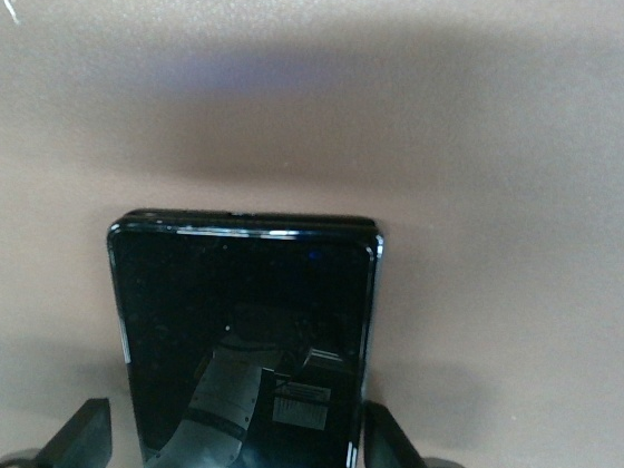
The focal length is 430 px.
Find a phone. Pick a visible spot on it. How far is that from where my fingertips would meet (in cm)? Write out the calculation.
Where the fingertips would meet: pixel (241, 411), depth ≈ 16.4 cm
Phone: pixel (243, 308), depth ≈ 11.8 cm
Forward = object depth - fingertip depth = 11.8 - 16.4 = -4.6 cm
Right of the fingertips ≈ 0.4 cm
Down from the fingertips ≈ -4.5 cm
Distance = √(forward² + right² + down²) = √((-4.6)² + 0.4² + (-4.5)²) = 6.4 cm
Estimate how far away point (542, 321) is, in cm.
12.1
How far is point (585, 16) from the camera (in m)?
0.090
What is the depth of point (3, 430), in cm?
16.4
